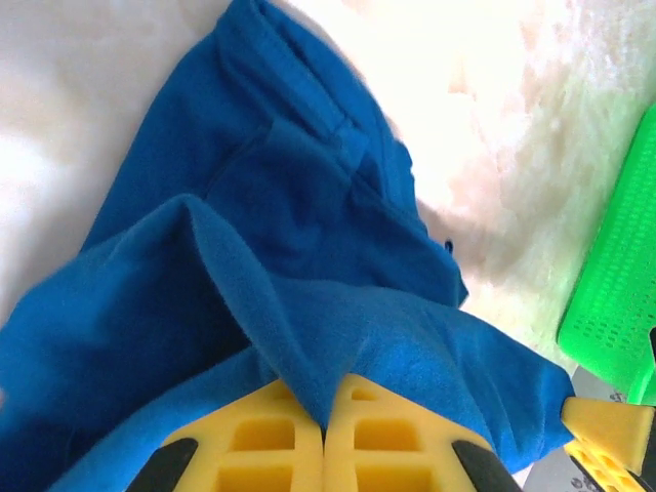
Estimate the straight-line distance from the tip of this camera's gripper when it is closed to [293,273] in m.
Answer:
0.099

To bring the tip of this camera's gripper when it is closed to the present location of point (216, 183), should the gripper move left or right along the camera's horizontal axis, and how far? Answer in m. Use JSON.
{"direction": "left", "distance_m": 0.041}

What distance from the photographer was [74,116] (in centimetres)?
13.2

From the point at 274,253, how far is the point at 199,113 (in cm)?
6.6

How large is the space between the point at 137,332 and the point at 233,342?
0.121 ft

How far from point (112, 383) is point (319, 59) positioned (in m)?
0.151

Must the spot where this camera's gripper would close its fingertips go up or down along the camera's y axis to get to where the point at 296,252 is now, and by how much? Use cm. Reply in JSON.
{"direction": "up", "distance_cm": 3.3}

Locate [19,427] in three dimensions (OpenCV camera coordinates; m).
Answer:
(-0.106, 0.063, 0.140)

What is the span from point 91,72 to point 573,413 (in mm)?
275

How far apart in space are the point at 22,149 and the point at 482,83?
0.248m

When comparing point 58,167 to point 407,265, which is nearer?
point 58,167

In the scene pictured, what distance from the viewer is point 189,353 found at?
0.159 m

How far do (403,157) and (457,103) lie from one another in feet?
0.218

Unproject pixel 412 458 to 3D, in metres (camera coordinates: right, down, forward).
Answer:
(0.014, 0.031, 0.060)

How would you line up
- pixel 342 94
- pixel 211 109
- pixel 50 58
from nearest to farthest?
pixel 50 58, pixel 211 109, pixel 342 94

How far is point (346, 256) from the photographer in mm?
206

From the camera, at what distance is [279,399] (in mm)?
78

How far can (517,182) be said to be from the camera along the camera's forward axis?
0.320m

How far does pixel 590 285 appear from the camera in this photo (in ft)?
1.472

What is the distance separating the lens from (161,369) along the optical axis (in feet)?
0.511

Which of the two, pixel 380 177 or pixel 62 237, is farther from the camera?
pixel 380 177

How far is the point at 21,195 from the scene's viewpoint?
0.129 metres

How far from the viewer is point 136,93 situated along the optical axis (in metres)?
0.141

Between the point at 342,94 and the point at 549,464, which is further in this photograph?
the point at 549,464

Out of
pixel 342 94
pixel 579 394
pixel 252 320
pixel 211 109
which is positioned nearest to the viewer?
pixel 252 320

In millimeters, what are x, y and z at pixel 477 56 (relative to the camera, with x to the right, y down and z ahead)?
(96, -119, 246)

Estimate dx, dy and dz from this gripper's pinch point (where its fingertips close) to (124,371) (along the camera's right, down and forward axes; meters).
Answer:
(-0.074, 0.011, 0.056)
